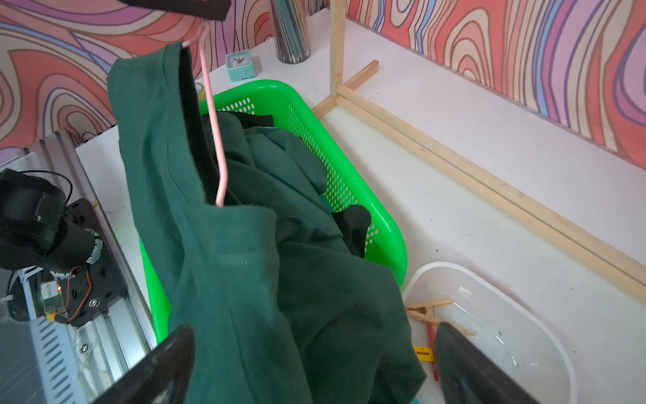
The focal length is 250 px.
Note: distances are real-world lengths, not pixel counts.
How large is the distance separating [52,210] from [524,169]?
0.691m

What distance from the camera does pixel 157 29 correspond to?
1.722 feet

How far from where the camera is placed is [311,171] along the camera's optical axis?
321mm

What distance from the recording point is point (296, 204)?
0.844 ft

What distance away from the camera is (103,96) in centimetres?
52.4

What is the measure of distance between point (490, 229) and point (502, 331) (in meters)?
0.139

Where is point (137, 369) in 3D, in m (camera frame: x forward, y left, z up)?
(0.062, 0.046, -0.039)

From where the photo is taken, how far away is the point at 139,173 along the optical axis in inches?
8.43

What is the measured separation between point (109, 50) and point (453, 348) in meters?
0.708

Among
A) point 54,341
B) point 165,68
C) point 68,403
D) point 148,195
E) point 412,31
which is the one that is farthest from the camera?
point 412,31

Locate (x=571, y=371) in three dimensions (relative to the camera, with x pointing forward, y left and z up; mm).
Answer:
(252, -236, -150)

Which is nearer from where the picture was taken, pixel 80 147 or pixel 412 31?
pixel 80 147

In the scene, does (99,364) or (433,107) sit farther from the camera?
(433,107)

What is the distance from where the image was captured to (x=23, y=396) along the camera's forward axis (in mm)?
298

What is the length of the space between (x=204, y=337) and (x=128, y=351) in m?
0.266

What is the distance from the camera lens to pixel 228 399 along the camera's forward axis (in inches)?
4.68

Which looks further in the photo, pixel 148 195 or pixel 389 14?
pixel 389 14

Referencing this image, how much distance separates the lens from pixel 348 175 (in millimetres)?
324

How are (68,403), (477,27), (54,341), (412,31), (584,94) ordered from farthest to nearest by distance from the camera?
(412,31) → (477,27) → (584,94) → (54,341) → (68,403)

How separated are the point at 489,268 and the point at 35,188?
1.926 feet

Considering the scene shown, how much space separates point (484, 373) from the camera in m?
0.072

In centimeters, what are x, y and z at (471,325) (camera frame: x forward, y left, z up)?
(32.6, -18.6, -14.4)

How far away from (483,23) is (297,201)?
21.22 inches
